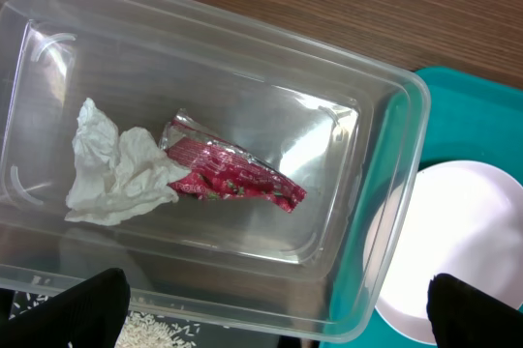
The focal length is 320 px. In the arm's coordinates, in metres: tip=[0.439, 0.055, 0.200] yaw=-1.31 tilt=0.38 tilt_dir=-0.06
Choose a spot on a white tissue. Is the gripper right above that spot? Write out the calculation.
White tissue: at (127, 170)
Going straight down, the gripper lands at: (252, 196)
Gap right in the image ≈ -0.096 m
Gap up in the image ≈ 0.023 m
Image right, in the arm's axes = (cos(yaw), sin(yaw)) = (cos(-1.31), sin(-1.31)) = (0.258, -0.966)
Image up, in the arm's axes = (-sin(yaw), cos(yaw)) = (0.966, 0.258)
Move = gap right · image right + gap up · image up = -0.096 · (0.258, -0.966) + 0.023 · (0.966, 0.258) = (-0.003, 0.099) m
New position = tip + move = (0.439, 0.055) + (-0.003, 0.099) = (0.436, 0.154) m
Length of the move = √((-0.003)² + 0.099²) = 0.099 m
Lined up (within 0.02 m)? 0.099 ≥ 0.02, so no
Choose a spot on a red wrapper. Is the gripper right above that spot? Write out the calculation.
Red wrapper: at (230, 175)
Going straight down, the gripper lands at: (252, 196)
Gap right in the image ≈ -0.018 m
Gap up in the image ≈ 0.018 m
Image right, in the arm's axes = (cos(yaw), sin(yaw)) = (cos(-1.31), sin(-1.31)) = (0.258, -0.966)
Image up, in the arm's axes = (-sin(yaw), cos(yaw)) = (0.966, 0.258)
Move = gap right · image right + gap up · image up = -0.018 · (0.258, -0.966) + 0.018 · (0.966, 0.258) = (0.013, 0.022) m
New position = tip + move = (0.439, 0.055) + (0.013, 0.022) = (0.452, 0.077) m
Length of the move = √(0.013² + 0.022²) = 0.026 m
Lined up (within 0.02 m)? 0.026 ≥ 0.02, so no
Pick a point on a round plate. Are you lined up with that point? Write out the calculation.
Round plate: at (471, 237)
Going straight down, the gripper lands at: (252, 196)
Gap right in the image ≈ 0.224 m
Gap up in the image ≈ -0.049 m
Image right, in the arm's axes = (cos(yaw), sin(yaw)) = (cos(-1.31), sin(-1.31)) = (0.258, -0.966)
Image up, in the arm's axes = (-sin(yaw), cos(yaw)) = (0.966, 0.258)
Move = gap right · image right + gap up · image up = 0.224 · (0.258, -0.966) + (-0.049) · (0.966, 0.258) = (0.010, -0.229) m
New position = tip + move = (0.439, 0.055) + (0.010, -0.229) = (0.449, -0.174) m
Length of the move = √(0.010² + (-0.229)²) = 0.229 m
Lined up (within 0.02 m)? 0.229 ≥ 0.02, so no
